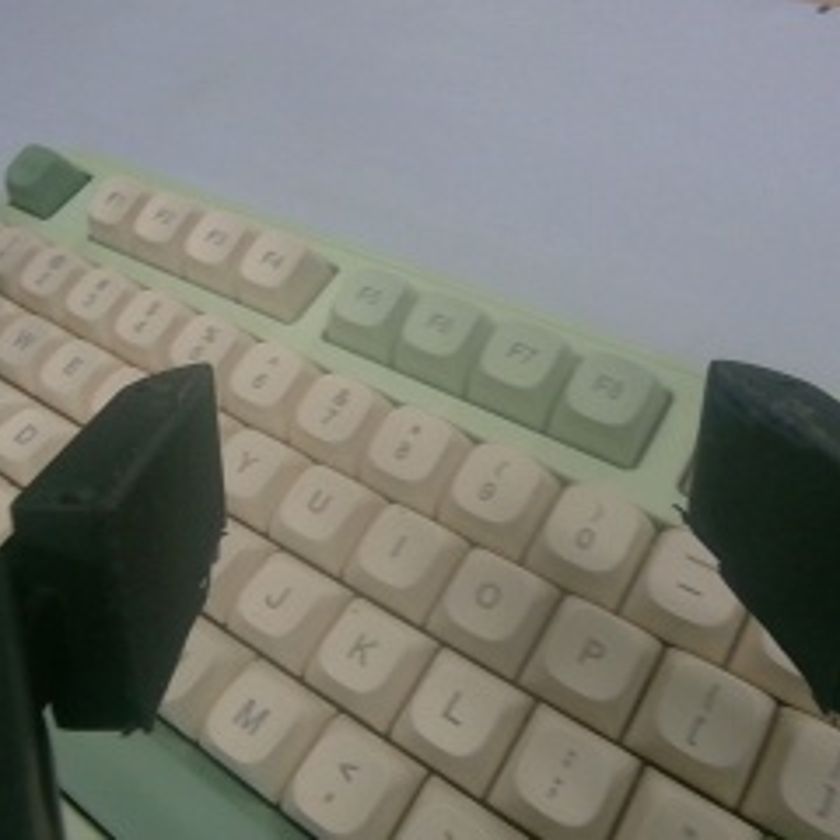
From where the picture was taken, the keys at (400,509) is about 14 centimetres away.
